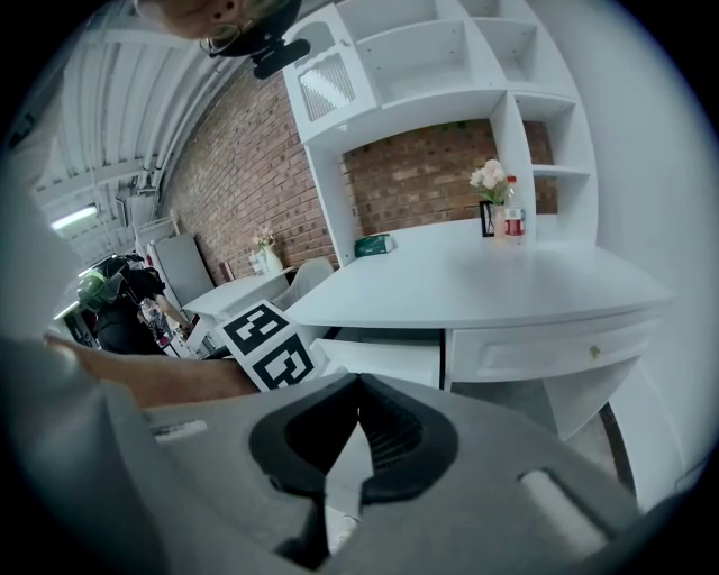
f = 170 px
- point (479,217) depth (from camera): 68.3 centimetres.
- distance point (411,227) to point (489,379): 74.7 centimetres.
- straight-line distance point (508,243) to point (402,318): 52.0 centimetres.
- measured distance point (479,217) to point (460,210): 9.9 centimetres.
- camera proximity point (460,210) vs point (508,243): Point (508,243).
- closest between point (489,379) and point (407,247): Point (489,379).
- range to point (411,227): 82.7 centimetres.
